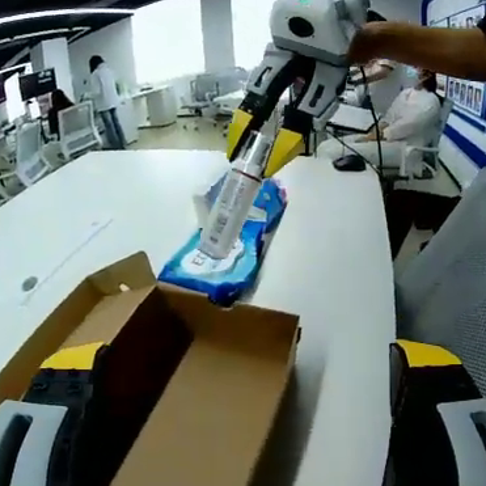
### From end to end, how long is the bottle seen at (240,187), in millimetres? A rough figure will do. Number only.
120

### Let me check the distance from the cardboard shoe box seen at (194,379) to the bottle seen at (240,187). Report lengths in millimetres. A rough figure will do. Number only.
211

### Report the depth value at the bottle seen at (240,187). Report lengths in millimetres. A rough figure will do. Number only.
237

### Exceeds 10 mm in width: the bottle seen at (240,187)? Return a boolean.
true

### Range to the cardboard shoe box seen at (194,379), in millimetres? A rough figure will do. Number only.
267

